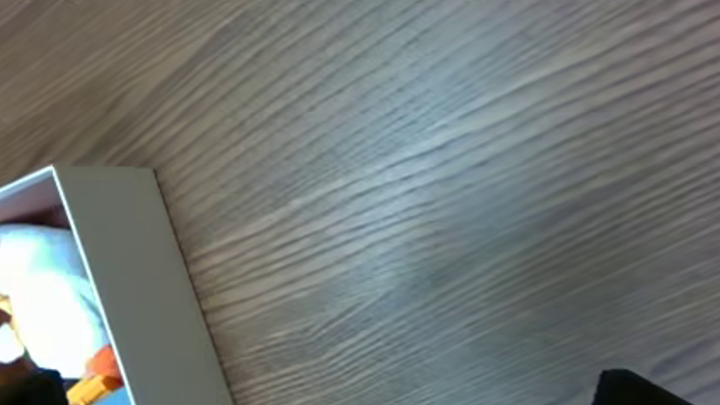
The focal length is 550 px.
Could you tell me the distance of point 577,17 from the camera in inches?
11.96

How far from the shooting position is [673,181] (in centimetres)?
29.7

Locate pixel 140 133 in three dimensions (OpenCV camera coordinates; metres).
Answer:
(-0.147, -0.046, 0.359)

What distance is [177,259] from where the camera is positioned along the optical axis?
35.1cm

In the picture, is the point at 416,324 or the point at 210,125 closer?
the point at 416,324

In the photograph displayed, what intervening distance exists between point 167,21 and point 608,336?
32.5 cm

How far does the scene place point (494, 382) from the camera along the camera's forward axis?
1.047 feet

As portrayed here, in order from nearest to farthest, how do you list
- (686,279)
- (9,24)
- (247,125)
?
(686,279)
(247,125)
(9,24)

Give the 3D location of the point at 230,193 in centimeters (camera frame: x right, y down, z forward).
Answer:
(-8.3, -0.6, 34.8)

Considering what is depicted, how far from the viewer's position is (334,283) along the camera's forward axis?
1.101 feet

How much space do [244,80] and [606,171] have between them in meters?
0.22

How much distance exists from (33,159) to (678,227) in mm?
409

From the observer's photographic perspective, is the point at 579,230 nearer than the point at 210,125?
Yes

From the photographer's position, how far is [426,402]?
327mm

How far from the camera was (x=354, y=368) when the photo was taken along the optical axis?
0.34 metres

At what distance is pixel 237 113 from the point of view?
34.5 centimetres

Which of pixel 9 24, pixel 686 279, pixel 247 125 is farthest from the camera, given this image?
pixel 9 24

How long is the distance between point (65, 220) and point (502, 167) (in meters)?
0.28

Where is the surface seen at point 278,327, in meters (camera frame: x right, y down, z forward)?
(-0.052, 0.078, 0.344)

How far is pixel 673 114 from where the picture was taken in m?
0.30

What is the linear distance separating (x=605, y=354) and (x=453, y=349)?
3.14 inches

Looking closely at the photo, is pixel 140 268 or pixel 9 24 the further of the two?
pixel 9 24

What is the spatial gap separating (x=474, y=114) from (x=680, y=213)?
117 millimetres
